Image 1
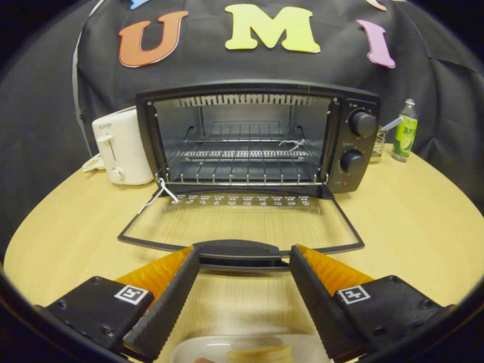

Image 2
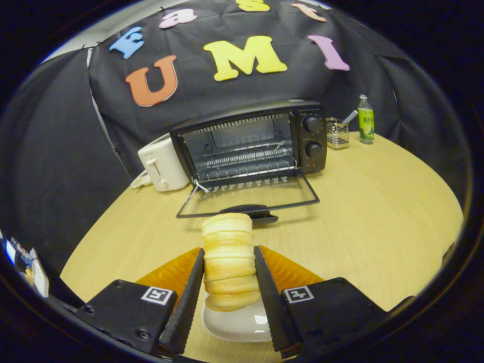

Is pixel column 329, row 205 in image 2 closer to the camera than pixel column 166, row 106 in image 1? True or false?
False
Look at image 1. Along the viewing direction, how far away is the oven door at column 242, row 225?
~23.7 cm
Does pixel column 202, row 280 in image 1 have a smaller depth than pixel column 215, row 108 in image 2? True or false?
True
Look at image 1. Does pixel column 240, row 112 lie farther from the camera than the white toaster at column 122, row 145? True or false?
True
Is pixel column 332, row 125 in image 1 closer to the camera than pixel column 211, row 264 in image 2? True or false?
False
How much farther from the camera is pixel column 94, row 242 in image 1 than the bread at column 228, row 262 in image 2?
8.6 cm
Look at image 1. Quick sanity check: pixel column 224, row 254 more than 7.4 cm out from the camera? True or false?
True
